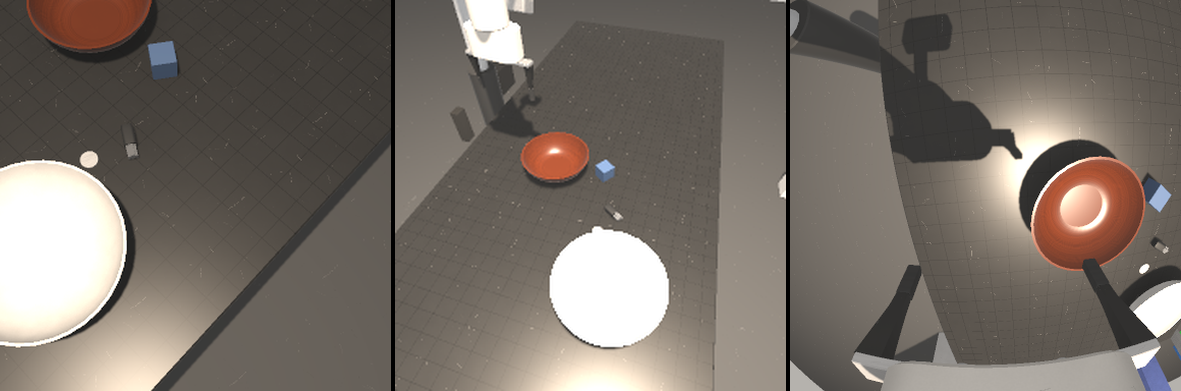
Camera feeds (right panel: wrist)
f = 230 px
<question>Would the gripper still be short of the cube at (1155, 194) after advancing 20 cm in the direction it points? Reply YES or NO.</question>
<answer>NO.</answer>
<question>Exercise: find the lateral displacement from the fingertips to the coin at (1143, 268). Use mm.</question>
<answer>266 mm right.</answer>
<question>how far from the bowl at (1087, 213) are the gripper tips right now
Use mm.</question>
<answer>197 mm.</answer>
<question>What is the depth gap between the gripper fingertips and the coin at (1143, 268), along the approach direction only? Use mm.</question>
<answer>149 mm.</answer>
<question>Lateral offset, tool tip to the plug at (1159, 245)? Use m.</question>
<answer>0.274 m right.</answer>
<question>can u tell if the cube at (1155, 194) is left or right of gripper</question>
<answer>Right.</answer>
